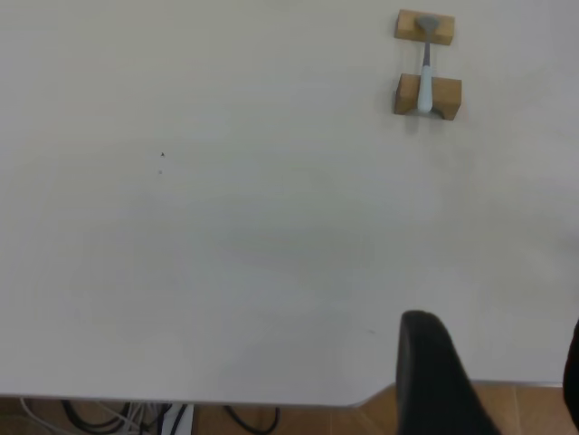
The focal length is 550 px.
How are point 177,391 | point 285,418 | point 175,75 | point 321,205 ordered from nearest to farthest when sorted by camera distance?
point 177,391, point 321,205, point 175,75, point 285,418

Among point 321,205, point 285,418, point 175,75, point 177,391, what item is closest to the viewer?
point 177,391

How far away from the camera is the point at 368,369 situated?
0.471m

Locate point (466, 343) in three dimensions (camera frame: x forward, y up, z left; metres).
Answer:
(0.480, -0.103, -0.147)

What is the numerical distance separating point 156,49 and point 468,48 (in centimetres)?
34.5

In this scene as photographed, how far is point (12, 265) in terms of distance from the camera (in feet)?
1.675

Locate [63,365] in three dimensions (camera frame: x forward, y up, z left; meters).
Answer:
(0.472, -0.119, 0.196)

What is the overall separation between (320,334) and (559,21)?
1.498 ft

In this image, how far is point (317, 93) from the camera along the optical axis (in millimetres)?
593

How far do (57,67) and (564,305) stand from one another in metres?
0.564

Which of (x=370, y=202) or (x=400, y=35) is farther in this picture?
(x=400, y=35)

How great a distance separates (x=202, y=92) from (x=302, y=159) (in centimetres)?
13.6

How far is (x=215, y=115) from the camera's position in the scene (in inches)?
22.90

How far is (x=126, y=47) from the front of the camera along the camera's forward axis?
620 mm

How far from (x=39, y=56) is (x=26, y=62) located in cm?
1.5

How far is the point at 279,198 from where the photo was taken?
0.540m

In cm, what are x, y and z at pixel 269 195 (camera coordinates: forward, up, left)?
(54.1, 2.8, 2.6)

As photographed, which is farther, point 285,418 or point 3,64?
point 285,418

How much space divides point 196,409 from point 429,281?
0.927 metres

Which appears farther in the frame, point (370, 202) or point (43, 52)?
point (43, 52)

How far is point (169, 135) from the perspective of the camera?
571mm

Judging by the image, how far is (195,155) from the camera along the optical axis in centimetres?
56.0

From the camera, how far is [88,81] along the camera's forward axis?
0.600m
